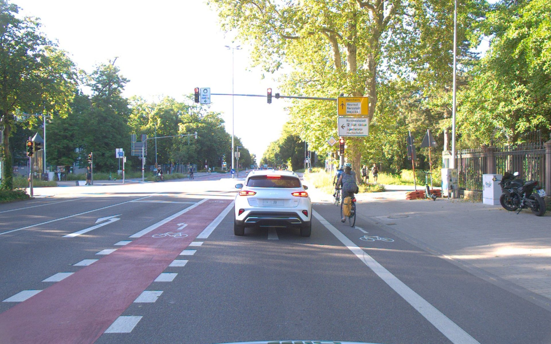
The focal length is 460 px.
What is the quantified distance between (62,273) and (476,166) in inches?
656

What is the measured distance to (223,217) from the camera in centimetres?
1467

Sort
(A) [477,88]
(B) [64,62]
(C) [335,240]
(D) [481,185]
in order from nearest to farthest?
(C) [335,240]
(D) [481,185]
(A) [477,88]
(B) [64,62]

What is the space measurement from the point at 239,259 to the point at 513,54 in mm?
10089

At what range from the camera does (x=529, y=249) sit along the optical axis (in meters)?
8.76

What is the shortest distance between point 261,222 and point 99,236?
3.70 meters

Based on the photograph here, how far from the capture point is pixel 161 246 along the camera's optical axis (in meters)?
9.10

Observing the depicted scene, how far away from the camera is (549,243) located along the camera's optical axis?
30.0ft

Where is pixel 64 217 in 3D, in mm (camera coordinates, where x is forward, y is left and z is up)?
(14327, 6654, -1413)

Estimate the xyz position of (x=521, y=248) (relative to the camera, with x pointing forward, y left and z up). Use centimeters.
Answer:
(888, -462, -146)

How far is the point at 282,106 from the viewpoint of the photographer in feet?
100

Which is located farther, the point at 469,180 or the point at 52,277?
the point at 469,180

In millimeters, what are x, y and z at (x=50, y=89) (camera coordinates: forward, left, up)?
(23120, 11479, 3807)

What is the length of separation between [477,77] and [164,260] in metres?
18.2

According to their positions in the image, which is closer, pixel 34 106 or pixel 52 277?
pixel 52 277

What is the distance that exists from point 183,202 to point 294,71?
21952 mm

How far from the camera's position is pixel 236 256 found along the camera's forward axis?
8333 mm

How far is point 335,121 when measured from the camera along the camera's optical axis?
95.7 feet

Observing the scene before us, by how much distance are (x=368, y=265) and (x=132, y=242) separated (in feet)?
16.2

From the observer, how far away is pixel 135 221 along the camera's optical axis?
13510mm

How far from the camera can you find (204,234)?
10809 millimetres

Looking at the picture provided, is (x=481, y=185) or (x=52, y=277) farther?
(x=481, y=185)

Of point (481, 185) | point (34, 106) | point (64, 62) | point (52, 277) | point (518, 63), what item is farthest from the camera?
point (64, 62)
